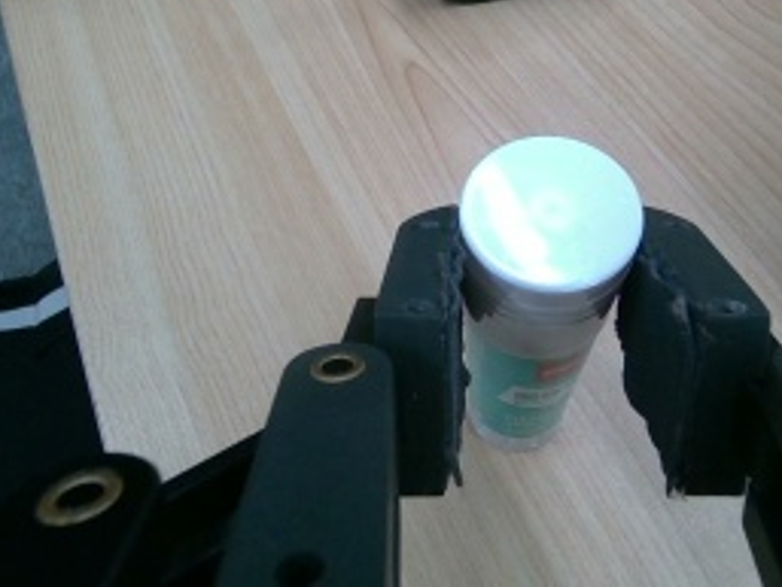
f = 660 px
The physical width of the white round cap comes out to 2.5 cm.
